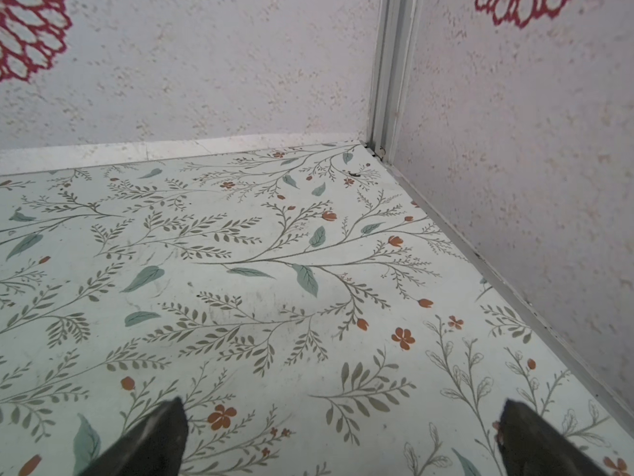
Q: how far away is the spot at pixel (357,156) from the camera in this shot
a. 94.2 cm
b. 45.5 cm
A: b.
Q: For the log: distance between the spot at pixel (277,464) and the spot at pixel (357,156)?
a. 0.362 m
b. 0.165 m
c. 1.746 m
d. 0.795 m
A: a.
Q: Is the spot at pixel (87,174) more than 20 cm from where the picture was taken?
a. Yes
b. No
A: a.
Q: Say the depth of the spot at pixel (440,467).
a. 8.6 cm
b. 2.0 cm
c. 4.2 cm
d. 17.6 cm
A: d.
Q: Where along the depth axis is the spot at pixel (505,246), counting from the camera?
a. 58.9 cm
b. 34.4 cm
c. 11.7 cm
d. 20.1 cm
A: b.
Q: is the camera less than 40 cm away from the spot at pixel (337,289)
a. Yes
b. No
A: a.
